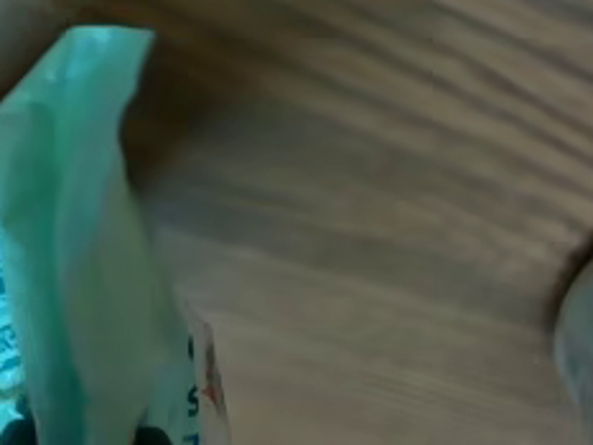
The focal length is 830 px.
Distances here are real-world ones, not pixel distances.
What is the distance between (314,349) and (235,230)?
4.3 centimetres

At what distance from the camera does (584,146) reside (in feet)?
0.62

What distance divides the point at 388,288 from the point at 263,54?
6.9 cm

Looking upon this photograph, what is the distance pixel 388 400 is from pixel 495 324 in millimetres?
36

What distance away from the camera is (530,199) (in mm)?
195

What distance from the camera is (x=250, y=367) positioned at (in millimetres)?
223

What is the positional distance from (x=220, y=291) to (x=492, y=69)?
80 mm

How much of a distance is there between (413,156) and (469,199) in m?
0.02

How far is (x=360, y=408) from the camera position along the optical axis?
233 millimetres

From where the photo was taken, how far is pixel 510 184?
19.2 centimetres

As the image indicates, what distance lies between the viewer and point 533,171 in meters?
0.19

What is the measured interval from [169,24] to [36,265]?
0.304ft

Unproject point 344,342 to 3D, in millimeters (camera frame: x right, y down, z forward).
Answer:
(11, 30, 219)

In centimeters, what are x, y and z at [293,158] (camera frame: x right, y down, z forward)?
(-0.1, -1.4, 18.5)

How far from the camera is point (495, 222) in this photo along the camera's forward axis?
0.20 metres

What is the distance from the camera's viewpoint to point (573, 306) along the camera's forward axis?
0.20 metres

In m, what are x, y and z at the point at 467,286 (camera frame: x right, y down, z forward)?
(0.038, 0.015, 0.209)

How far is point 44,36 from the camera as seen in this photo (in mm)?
162
